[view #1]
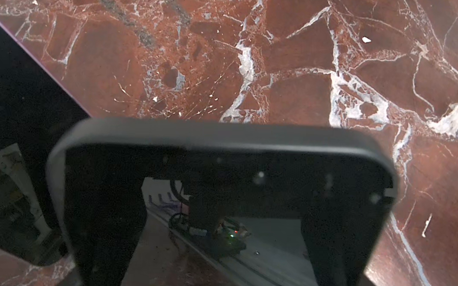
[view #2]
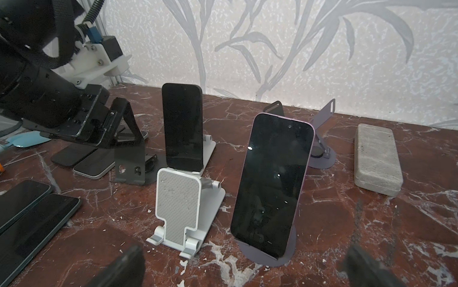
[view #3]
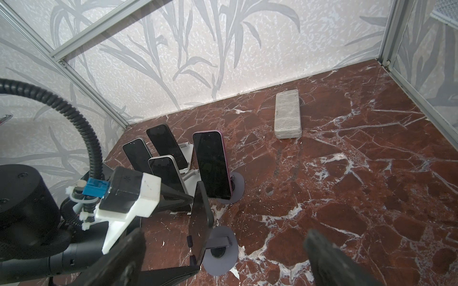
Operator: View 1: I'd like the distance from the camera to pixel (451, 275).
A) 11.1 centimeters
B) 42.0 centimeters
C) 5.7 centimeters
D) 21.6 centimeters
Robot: D
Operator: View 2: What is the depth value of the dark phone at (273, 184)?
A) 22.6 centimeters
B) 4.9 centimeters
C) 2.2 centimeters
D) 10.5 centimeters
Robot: A
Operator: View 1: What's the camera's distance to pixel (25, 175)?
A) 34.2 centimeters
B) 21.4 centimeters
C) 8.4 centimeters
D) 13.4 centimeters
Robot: D
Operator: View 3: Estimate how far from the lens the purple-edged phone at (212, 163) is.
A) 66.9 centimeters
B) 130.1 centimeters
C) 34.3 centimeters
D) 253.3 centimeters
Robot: C
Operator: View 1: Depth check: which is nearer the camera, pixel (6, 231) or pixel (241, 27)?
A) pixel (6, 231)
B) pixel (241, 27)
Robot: A
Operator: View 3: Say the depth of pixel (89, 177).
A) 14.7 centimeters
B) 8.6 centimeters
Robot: A
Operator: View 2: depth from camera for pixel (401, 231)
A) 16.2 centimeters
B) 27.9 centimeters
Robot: B
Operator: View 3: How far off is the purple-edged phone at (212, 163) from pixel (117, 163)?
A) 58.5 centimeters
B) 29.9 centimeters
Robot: A
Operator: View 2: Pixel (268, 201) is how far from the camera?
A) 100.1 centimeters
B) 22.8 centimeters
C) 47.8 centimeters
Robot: B
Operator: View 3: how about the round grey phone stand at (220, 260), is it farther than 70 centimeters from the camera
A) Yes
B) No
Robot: B
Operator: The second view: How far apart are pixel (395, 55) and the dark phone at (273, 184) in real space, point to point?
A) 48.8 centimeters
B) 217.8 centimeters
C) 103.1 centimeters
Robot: A
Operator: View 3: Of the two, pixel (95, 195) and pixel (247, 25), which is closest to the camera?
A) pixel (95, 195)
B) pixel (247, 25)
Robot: A
